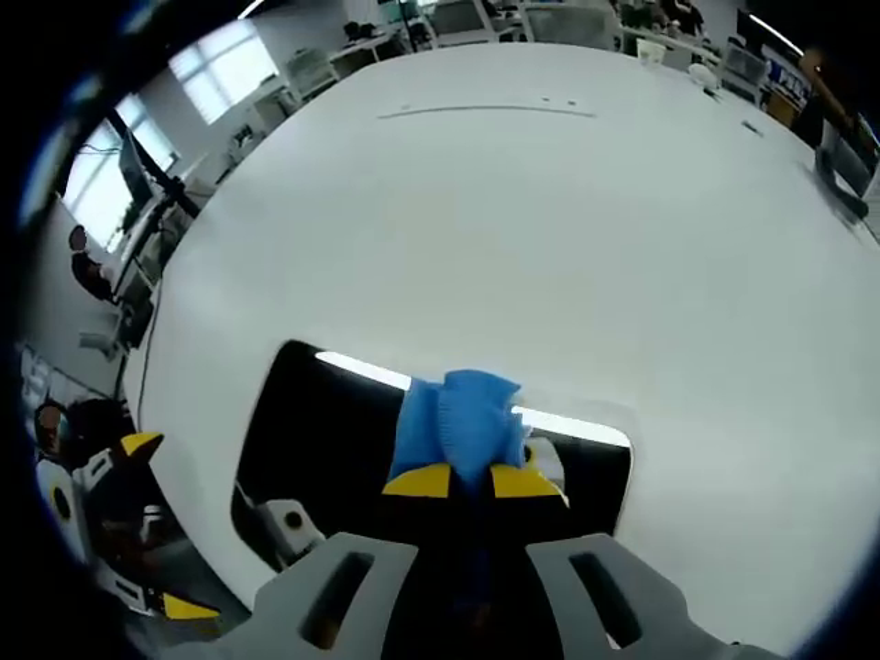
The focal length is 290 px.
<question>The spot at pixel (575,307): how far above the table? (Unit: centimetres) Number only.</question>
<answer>0.0</answer>
